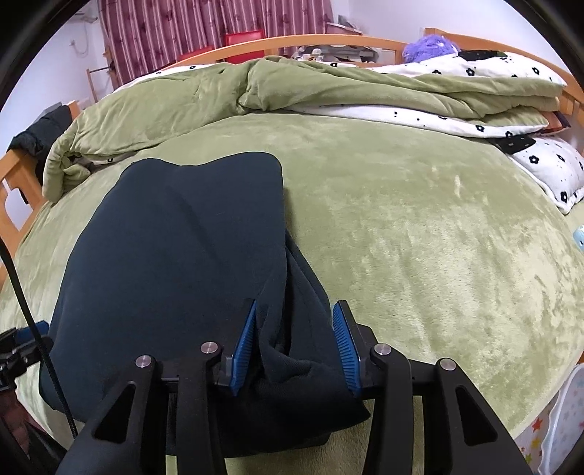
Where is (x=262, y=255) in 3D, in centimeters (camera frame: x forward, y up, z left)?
(13.9, -0.4, 2.1)

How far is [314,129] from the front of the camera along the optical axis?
0.397m

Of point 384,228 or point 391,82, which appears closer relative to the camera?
point 384,228

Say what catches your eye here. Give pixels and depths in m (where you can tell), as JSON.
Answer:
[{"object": "flowered pillow", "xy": [548, 172]}, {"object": "garment", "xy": [183, 256], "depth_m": 0.145}, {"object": "rolled green duvet", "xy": [256, 91], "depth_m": 0.487}, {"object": "purple plush toy", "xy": [431, 46]}]

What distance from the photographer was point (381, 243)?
0.196 meters

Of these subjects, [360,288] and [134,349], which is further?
[360,288]

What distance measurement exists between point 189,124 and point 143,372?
656mm

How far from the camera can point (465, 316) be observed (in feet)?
0.453

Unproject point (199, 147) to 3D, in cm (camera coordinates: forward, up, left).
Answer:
(41.9, 22.0, 21.0)

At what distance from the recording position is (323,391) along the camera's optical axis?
0.079 meters

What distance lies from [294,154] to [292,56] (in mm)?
1680

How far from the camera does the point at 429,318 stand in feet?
0.473

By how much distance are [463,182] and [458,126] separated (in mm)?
265

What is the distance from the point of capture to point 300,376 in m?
0.086

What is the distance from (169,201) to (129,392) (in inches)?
6.91

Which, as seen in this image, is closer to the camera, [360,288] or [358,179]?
[360,288]

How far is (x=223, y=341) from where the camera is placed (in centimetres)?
7.7

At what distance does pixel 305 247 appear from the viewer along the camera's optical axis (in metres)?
0.203
